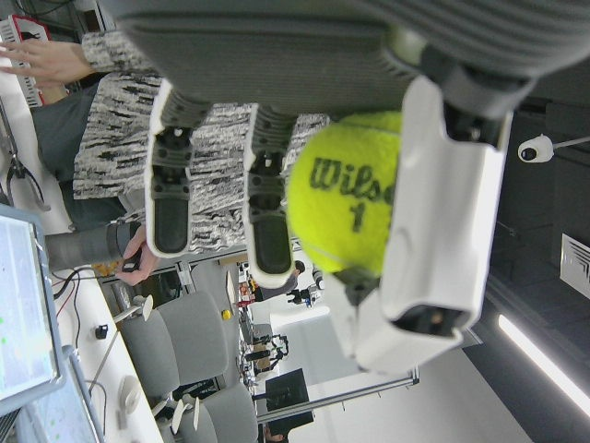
**Question:** In the actual world, pixel (125,127) is how far from pixel (387,230), in inches?
**Answer:** 38.5

**Question:** Looking at this photo, what's the depth of the person at (102,129), in inches? Not visible? Then just say 'N/A'.
**Answer:** 37.6

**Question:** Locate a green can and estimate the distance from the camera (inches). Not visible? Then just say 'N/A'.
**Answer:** N/A

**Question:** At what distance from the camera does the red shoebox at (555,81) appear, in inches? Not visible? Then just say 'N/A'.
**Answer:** N/A

**Question:** Give the depth of pixel (433,278) relative to the camera. (in inches)
**Answer:** 2.8

